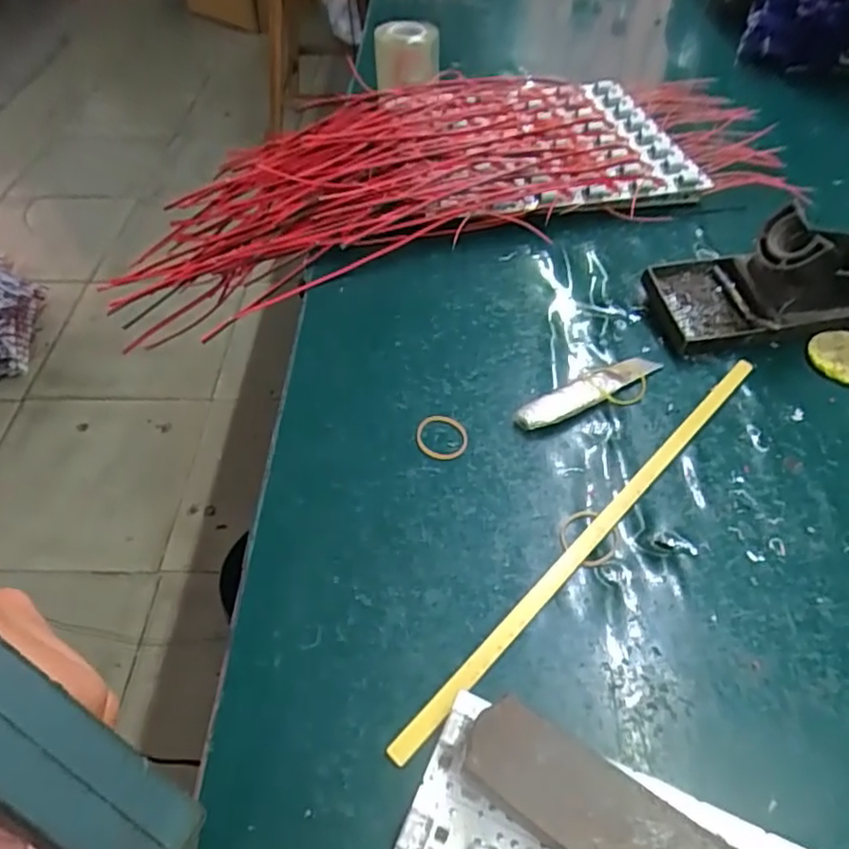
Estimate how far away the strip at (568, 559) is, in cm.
34.2
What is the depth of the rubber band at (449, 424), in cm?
38.2
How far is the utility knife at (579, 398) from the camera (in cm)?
40.1
